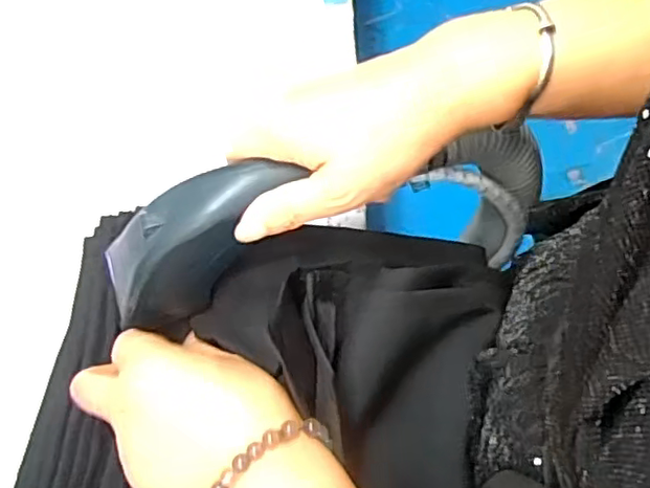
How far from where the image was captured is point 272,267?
391 mm

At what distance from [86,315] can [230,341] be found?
9.5 centimetres

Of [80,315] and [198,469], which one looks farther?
[80,315]

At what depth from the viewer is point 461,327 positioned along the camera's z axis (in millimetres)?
353

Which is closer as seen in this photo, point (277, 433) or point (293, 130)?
point (277, 433)

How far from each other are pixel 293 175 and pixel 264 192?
18 millimetres

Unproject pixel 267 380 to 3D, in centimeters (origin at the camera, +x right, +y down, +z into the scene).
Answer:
(-2.8, 6.6, 30.9)

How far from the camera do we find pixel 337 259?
0.385 meters

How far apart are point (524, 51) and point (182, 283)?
8.60 inches

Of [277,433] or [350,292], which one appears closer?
[277,433]

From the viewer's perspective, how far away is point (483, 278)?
365 mm

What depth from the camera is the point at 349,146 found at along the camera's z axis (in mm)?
310

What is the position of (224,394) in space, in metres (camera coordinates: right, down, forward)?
(-0.047, 0.070, 0.298)

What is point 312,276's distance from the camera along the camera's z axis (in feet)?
1.140

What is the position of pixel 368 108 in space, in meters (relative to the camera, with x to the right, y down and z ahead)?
(0.022, -0.067, 0.314)

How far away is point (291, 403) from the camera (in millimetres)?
303

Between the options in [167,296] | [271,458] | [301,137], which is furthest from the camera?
[167,296]

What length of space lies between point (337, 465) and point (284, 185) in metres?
0.138

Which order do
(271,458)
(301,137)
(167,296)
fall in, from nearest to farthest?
(271,458) < (301,137) < (167,296)

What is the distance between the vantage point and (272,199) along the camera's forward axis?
32.4 centimetres

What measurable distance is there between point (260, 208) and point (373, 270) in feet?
0.293

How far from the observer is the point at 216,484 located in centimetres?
28.9

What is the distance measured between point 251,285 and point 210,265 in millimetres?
34
